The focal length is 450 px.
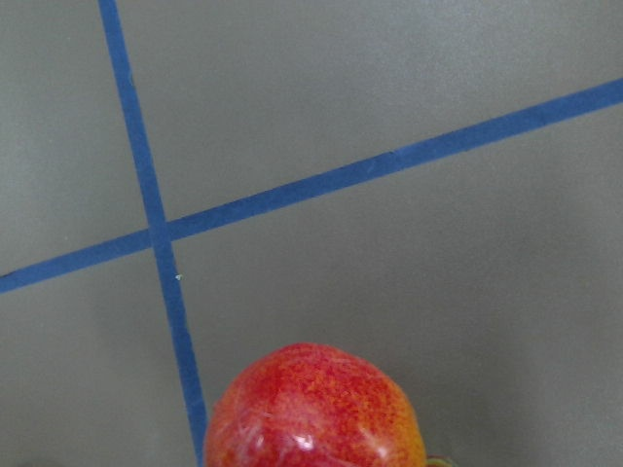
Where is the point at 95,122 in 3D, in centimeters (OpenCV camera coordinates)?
(-11.5, -5.9, 23.9)

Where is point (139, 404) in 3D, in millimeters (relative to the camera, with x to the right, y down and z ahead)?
(-85, 85, 221)

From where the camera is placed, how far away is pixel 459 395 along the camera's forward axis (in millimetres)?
189

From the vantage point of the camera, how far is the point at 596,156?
7.28 inches

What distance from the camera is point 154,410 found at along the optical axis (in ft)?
0.719

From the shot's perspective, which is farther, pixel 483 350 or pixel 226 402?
pixel 483 350

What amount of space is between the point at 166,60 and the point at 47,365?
171mm

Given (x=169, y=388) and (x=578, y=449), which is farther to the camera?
(x=169, y=388)

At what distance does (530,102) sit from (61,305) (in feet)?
0.811

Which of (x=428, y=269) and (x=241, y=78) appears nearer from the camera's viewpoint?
(x=428, y=269)

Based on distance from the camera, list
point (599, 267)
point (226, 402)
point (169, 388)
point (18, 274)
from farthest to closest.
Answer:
point (18, 274)
point (169, 388)
point (599, 267)
point (226, 402)

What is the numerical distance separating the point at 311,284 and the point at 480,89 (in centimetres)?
11.5

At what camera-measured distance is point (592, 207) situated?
0.184 m

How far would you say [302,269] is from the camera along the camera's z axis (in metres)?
0.208

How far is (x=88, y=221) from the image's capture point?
23.5 cm

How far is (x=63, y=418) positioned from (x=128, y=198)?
118 mm

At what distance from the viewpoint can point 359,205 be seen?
0.205 metres

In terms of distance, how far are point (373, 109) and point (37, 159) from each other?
184 millimetres

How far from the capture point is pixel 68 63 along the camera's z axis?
0.808ft

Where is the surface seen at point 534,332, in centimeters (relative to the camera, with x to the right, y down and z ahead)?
(9.2, 4.1, 18.5)

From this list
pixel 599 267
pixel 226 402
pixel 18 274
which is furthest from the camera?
pixel 18 274

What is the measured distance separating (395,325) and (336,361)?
4.8cm

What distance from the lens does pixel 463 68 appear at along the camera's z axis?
20.0 centimetres
